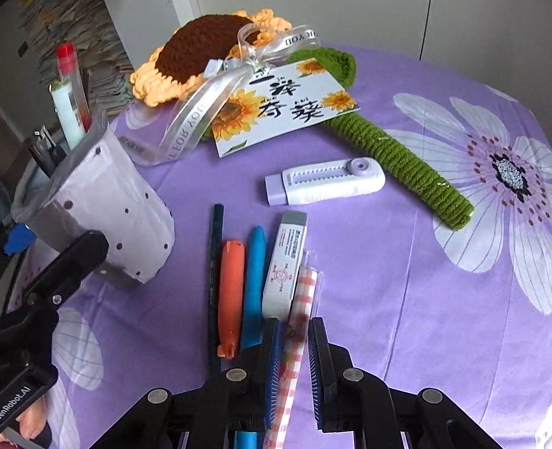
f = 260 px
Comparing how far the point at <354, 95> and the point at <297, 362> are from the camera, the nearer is the point at <297, 362>.
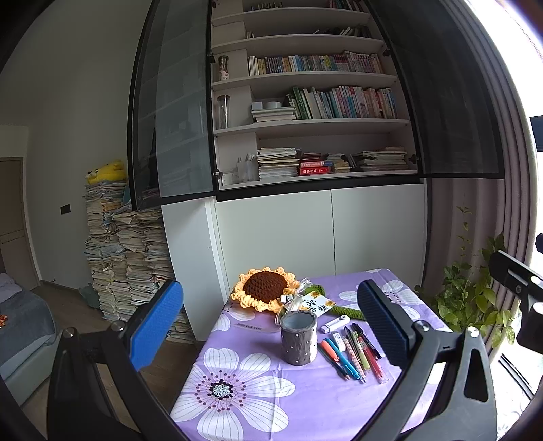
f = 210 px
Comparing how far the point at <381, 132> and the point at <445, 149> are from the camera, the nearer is the point at <445, 149>.
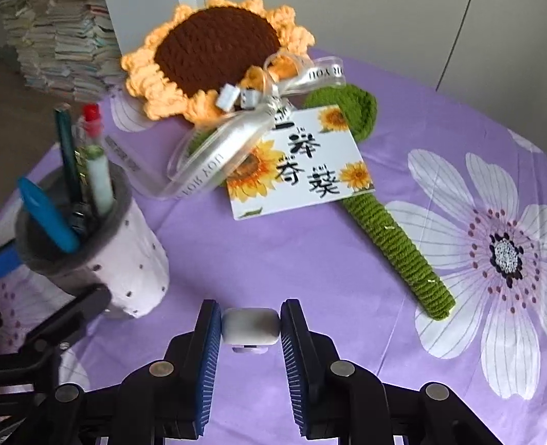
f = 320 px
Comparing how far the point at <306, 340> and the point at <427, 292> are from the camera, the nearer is the point at <306, 340>.
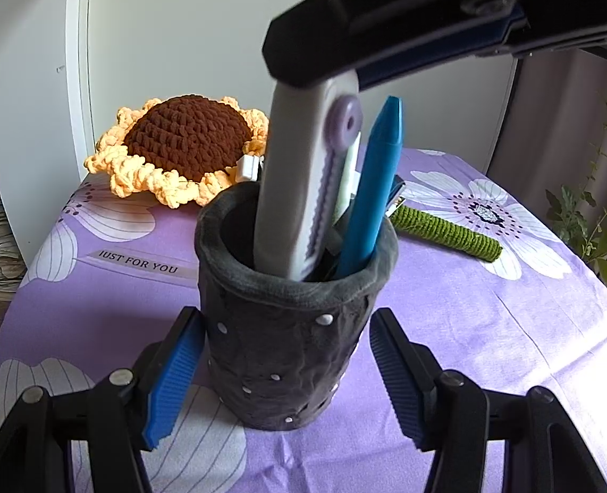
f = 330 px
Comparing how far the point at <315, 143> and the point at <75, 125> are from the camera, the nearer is the point at <315, 143>.
